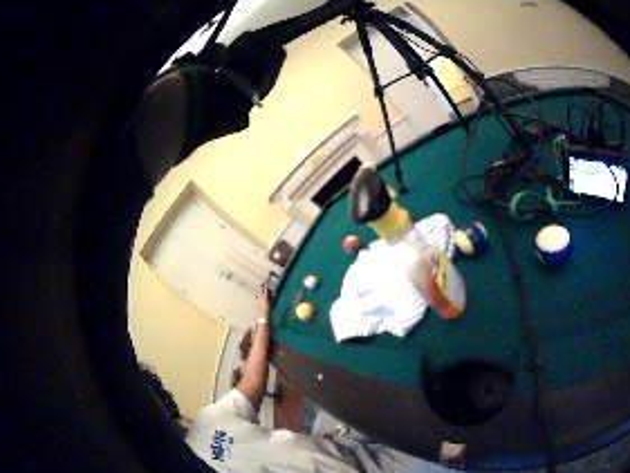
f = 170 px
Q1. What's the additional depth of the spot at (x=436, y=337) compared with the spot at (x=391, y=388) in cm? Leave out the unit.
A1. 2.5

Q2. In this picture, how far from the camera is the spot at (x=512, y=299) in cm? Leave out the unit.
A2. 11.1

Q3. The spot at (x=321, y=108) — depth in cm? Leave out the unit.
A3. 241.2

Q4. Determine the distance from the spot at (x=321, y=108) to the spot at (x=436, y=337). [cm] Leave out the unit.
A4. 315.4

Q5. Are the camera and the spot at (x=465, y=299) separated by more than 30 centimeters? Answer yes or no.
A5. No

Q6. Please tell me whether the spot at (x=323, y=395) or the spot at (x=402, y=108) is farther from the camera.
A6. spot at (x=402, y=108)

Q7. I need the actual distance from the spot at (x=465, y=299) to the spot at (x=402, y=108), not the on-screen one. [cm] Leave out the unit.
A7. 314.3

